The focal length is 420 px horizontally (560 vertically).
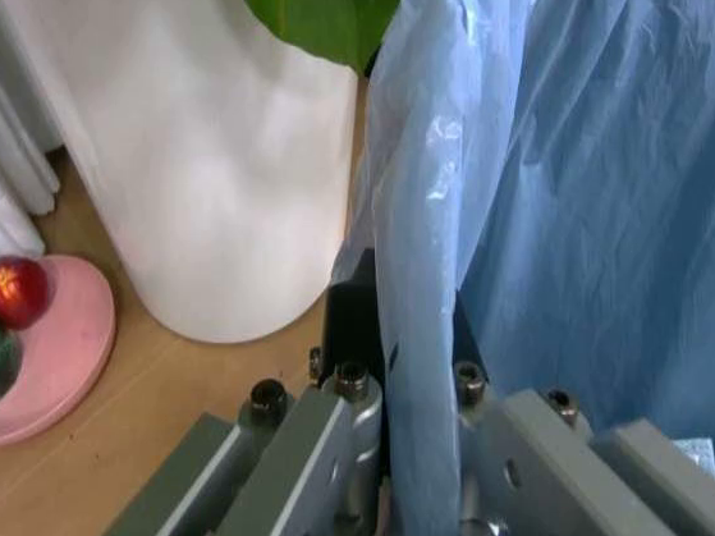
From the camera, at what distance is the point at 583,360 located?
22.7 centimetres

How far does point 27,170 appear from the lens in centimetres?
61.3

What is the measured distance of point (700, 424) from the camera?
0.679ft

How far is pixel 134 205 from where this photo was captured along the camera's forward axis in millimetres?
434

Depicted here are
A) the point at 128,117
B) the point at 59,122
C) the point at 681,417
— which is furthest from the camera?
the point at 59,122

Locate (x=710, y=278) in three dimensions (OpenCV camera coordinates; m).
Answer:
(0.159, 0.004, 0.189)

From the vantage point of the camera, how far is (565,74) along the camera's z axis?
0.174 meters

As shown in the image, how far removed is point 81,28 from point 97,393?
0.366 meters

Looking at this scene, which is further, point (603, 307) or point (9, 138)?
point (9, 138)

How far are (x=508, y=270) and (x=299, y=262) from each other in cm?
35.3

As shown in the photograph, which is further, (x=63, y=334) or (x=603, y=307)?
(x=63, y=334)

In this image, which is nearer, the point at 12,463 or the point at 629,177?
the point at 629,177

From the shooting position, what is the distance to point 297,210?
477 mm

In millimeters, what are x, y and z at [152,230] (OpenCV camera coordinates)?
(-224, -30, 452)

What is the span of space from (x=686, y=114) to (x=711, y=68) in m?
0.014

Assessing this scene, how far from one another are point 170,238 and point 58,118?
0.457 ft

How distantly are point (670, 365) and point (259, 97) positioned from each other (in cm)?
32.8

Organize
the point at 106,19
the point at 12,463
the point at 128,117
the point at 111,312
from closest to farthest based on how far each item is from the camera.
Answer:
the point at 106,19 < the point at 128,117 < the point at 12,463 < the point at 111,312

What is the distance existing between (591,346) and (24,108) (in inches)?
30.78

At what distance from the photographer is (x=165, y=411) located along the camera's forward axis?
1.748 ft

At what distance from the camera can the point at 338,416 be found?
0.272 ft

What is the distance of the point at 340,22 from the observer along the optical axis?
256 mm

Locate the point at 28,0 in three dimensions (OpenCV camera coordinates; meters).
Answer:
(-0.257, -0.156, 0.320)
